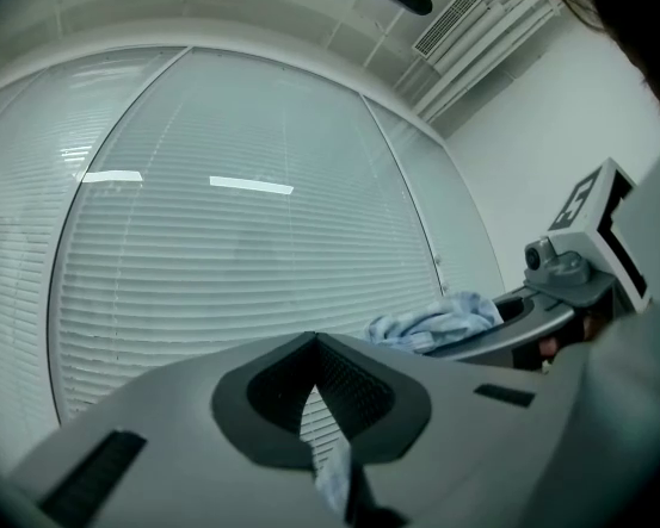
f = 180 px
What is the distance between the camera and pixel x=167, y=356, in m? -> That's 0.219 meters.
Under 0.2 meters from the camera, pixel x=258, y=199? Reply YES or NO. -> NO
